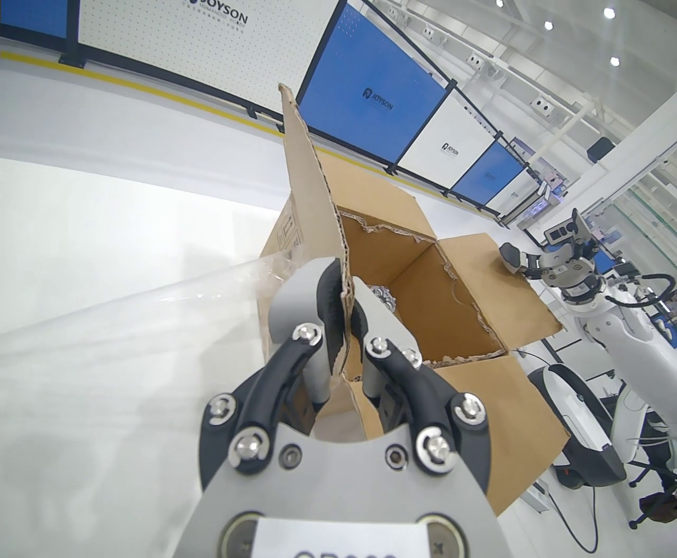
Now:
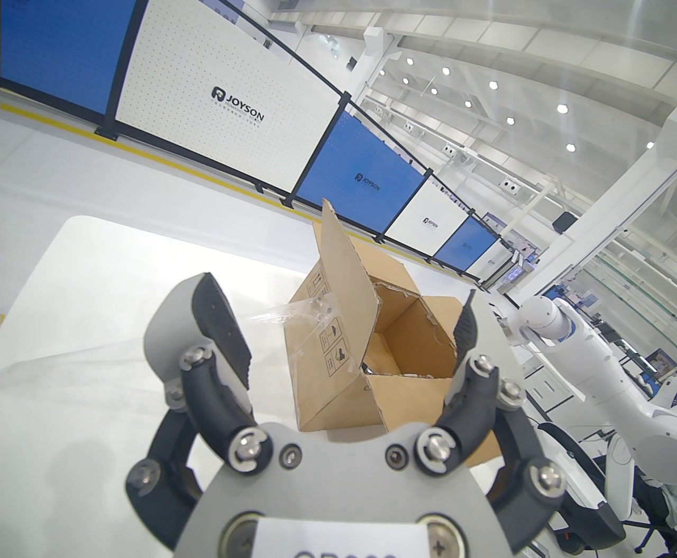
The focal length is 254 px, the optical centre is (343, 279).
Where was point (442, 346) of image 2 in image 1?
[463, 307]
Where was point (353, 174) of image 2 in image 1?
[361, 89]
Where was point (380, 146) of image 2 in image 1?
[394, 52]
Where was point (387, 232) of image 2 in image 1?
[400, 162]
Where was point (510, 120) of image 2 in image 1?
[548, 25]
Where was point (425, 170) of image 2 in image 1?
[447, 82]
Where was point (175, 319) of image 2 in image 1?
moved
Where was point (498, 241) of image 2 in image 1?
[525, 170]
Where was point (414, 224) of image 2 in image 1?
[432, 150]
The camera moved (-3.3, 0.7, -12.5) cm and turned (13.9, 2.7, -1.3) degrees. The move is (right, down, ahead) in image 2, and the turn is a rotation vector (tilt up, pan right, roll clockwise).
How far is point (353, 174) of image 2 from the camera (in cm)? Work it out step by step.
Match in image 1: (361, 89)
Lens distortion: small
Without the rotation = (361, 89) rotated by (-13.9, -2.7, 1.3) degrees = (350, 172)
Parallax in x = 350 − 353 = -3 px, too small to triangulate
Depth ≈ 265.1 cm
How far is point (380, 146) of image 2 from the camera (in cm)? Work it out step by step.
Match in image 1: (394, 52)
Lens distortion: too large to triangulate
Depth ≈ 251.9 cm
